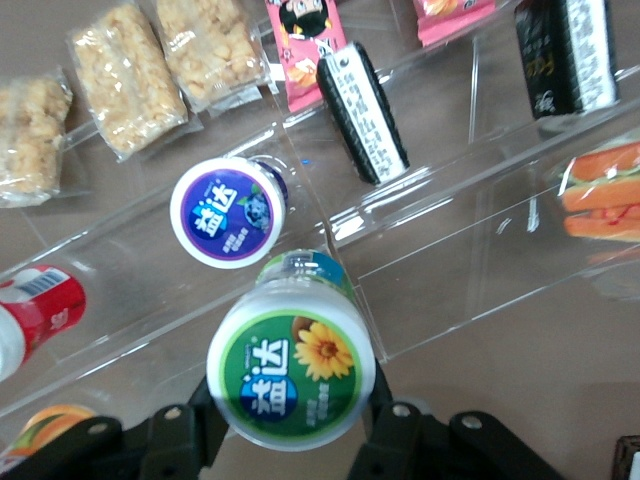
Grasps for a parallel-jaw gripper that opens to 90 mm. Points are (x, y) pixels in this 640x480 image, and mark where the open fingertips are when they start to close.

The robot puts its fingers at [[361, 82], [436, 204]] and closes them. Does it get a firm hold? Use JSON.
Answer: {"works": false, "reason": "finger_hits_object"}

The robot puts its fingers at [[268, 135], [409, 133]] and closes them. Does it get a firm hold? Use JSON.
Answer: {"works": false, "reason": "blocked"}

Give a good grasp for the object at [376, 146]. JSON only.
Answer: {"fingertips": [[320, 143], [399, 102]]}

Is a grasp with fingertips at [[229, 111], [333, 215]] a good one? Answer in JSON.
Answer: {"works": false, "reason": "slips"}

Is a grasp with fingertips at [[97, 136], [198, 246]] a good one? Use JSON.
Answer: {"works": false, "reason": "finger_hits_object"}

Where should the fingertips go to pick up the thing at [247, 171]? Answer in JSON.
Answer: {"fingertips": [[201, 147], [273, 265]]}

